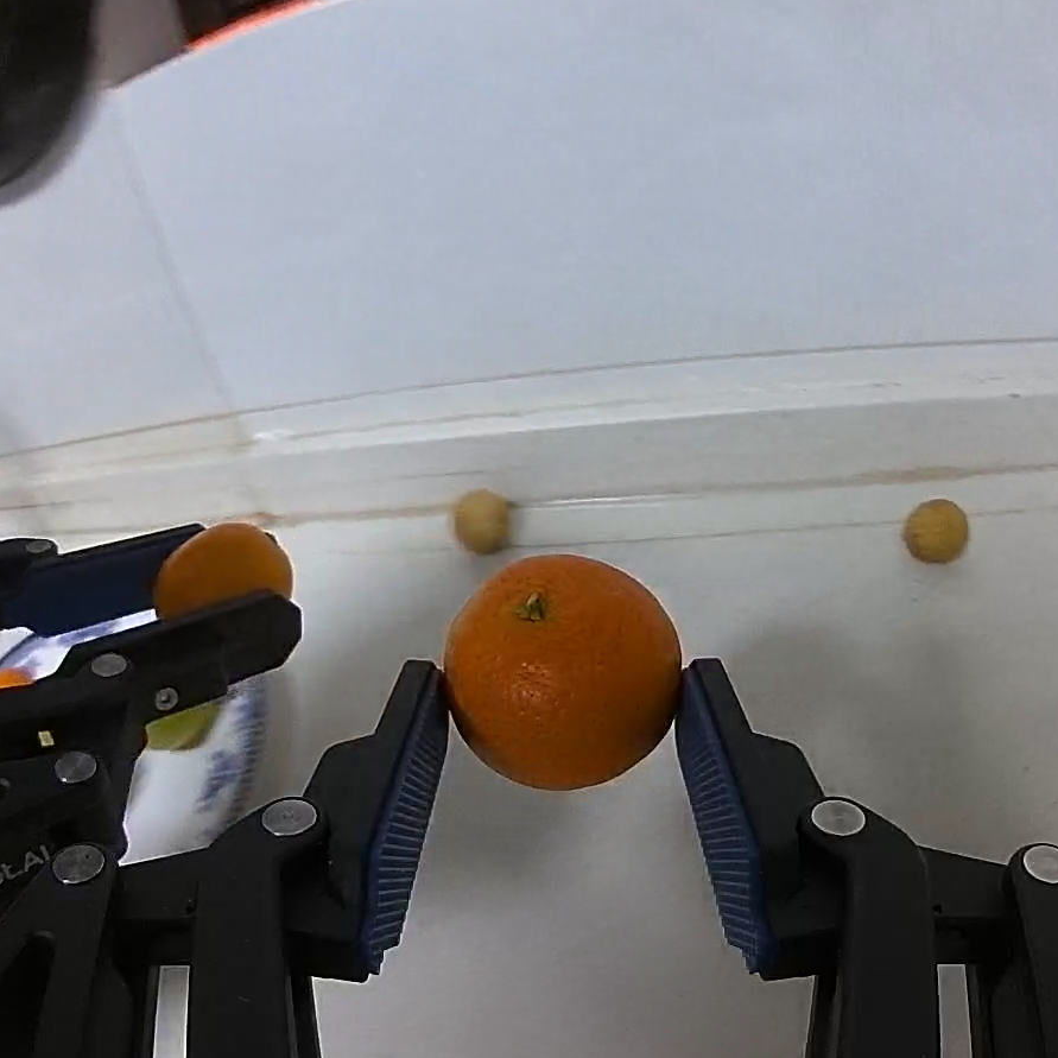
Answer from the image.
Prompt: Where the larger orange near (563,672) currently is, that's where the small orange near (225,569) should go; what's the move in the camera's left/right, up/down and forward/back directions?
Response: Right by 7.5 cm / down by 0.9 cm / back by 4.4 cm.

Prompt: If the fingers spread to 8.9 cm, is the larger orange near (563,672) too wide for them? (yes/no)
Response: No.

